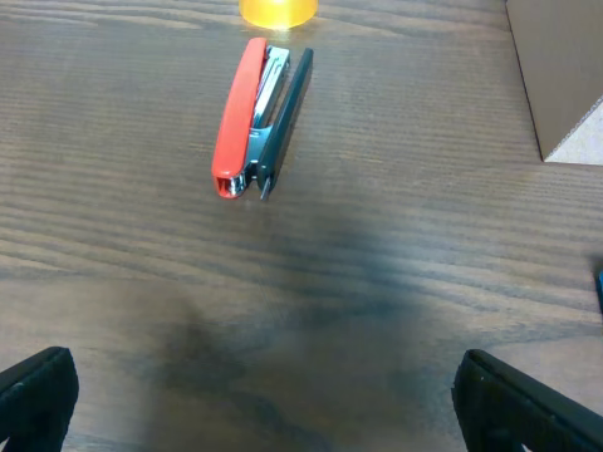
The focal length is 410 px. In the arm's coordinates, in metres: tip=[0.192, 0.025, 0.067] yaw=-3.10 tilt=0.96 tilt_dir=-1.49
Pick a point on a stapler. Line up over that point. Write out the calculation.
Stapler: pixel (251, 142)
Going straight down, the gripper lands at: (268, 404)
Error right in the picture ≈ -0.008 m
Error up in the picture ≈ 0.118 m
Picture right, in the arm's axes = (cos(yaw), sin(yaw)) = (cos(-3.10), sin(-3.10)) = (-0.999, -0.042)
Picture up, in the arm's axes = (-sin(yaw), cos(yaw)) = (0.042, -0.999)
Move = error right × picture right + error up × picture up = -0.008 × (-0.999, -0.042) + 0.118 × (0.042, -0.999) = (0.013, -0.118) m
New position = tip + move = (0.192, 0.025) + (0.013, -0.118) = (0.205, -0.093) m
Length of the move = √(0.013² + (-0.118)²) = 0.119 m
Lined up to begin with (within 0.02 m)? 0.119 ≥ 0.02, so no
